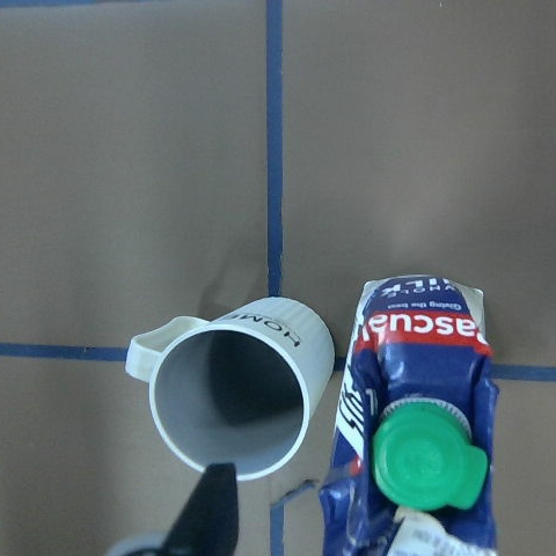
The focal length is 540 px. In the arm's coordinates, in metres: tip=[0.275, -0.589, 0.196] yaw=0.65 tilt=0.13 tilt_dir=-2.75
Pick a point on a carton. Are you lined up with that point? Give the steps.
Carton: pixel (419, 430)
Where the gripper would land: (398, 466)
Gap right in the picture ≈ 0.006 m
Gap up in the picture ≈ 0.010 m
Picture right, in the arm's axes = (cos(yaw), sin(yaw)) = (cos(0.65), sin(0.65)) = (0.796, 0.605)
Picture up, in the arm's axes = (-sin(yaw), cos(yaw)) = (-0.605, 0.796)
Move = gap right × picture right + gap up × picture up = 0.006 × (0.796, 0.605) + 0.010 × (-0.605, 0.796) = (-0.001, 0.012) m
Goal = tip + move = (0.275, -0.589) + (-0.001, 0.012) = (0.274, -0.577) m
Length of the move = √((-0.001)² + 0.012²) = 0.012 m
Lined up (within 0.02 m)? 0.012 < 0.02, so yes
